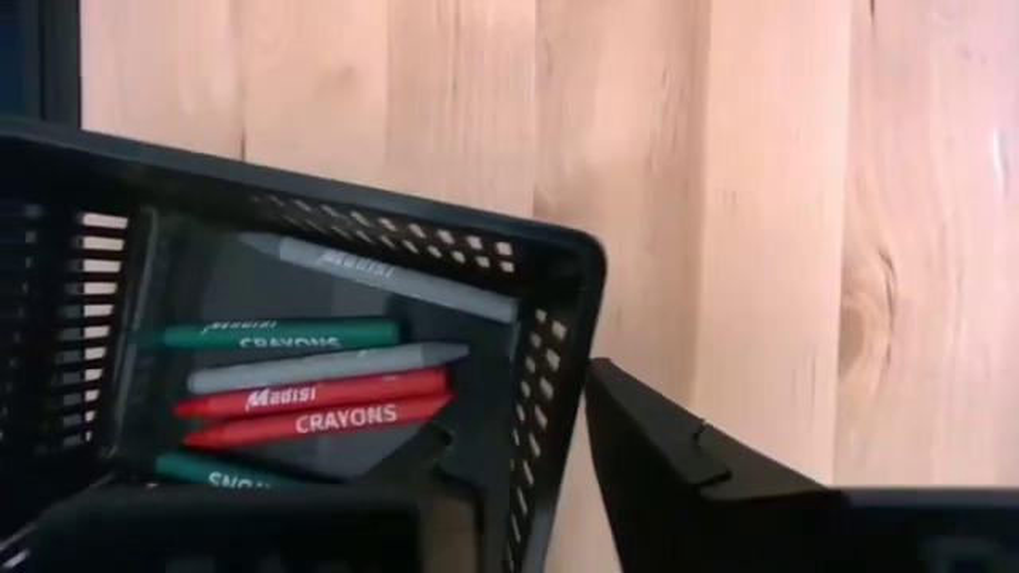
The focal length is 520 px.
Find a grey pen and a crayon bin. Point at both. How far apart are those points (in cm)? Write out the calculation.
Grey pen: pixel (433, 288), depth ≈ 15.4 cm
Crayon bin: pixel (115, 204), depth ≈ 15.2 cm
Gap across the image ≈ 9.8 cm
Depth gap = 15.4 − 15.2 = 0.2 cm
Distance = √(gap across the image² + depth gap²) = √(9.8² + 0.2²) = 9.8 cm
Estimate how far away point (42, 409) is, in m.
0.147
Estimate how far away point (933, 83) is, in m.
0.148
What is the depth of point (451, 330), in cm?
15.9
